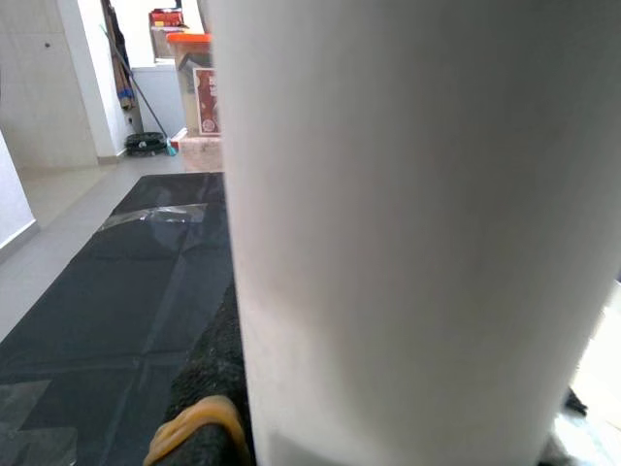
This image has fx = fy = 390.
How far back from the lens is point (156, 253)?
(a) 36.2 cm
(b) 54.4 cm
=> b
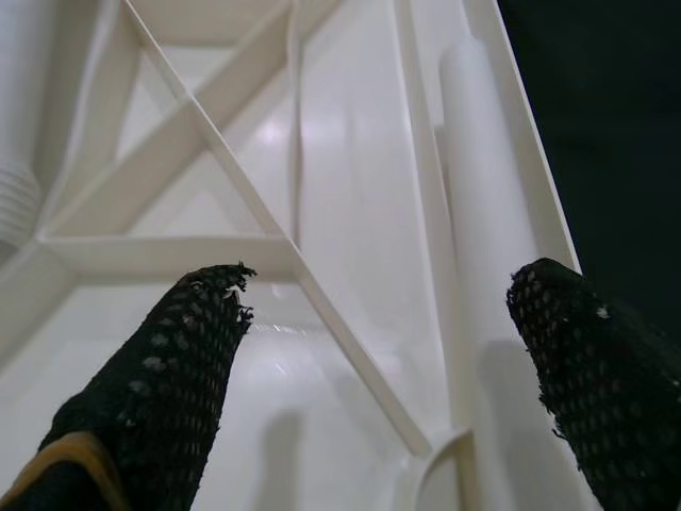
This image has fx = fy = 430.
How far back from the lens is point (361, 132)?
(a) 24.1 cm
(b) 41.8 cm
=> a
